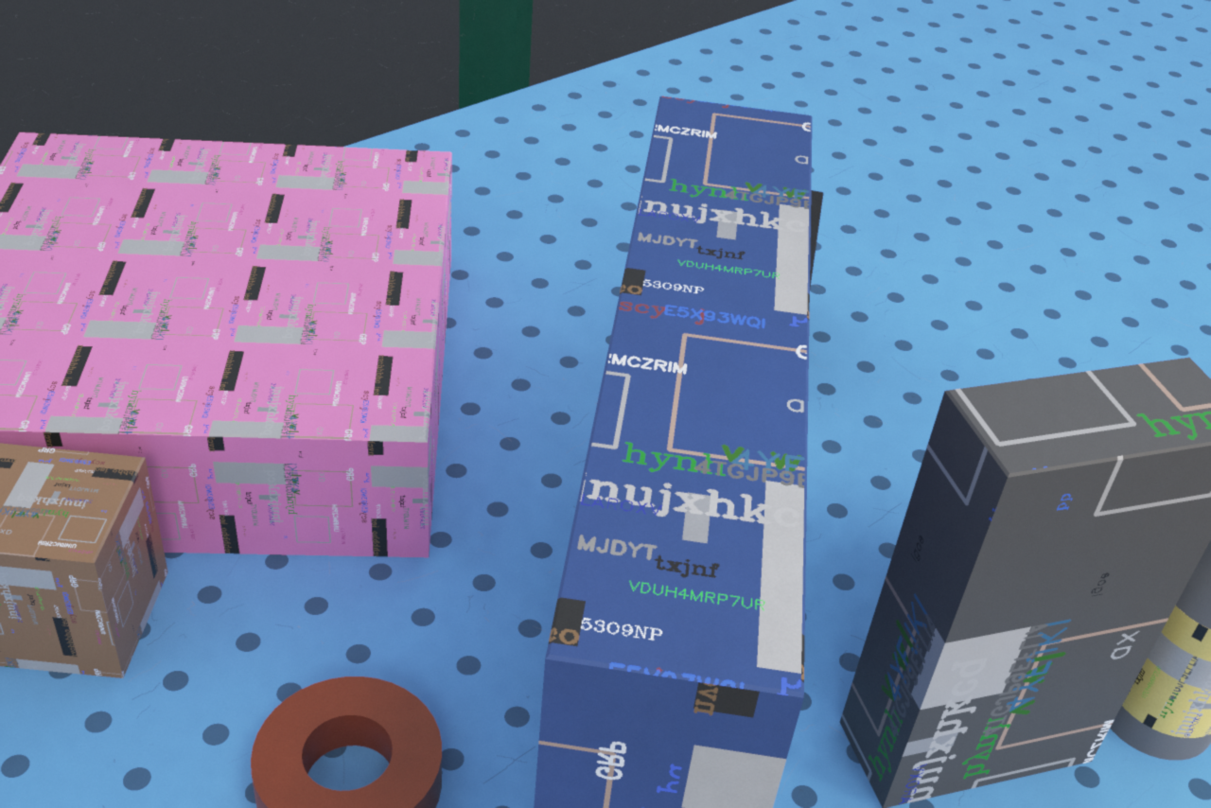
I wonder if the box near (1031, 575) is further away from the camera than point (563, 792). Yes or no? Answer: Yes.
So how far away from us is point (259, 465) in this picture? Answer: It's 53.7 centimeters away.
What distance separates point (319, 732) from the camera? Answer: Maybe 48.8 centimeters.
How far back from point (736, 605) is point (1147, 675) along the optical axis? Answer: Just about 20.5 centimeters.
From where this photo was taken, how far away is point (556, 323)? Answer: Maybe 71.2 centimeters.
How far does the camera sit from point (1193, 171)? Answer: Its depth is about 89.5 centimeters.
How distant is the box near (1031, 575) from point (556, 323)? Answer: About 34.4 centimeters apart.
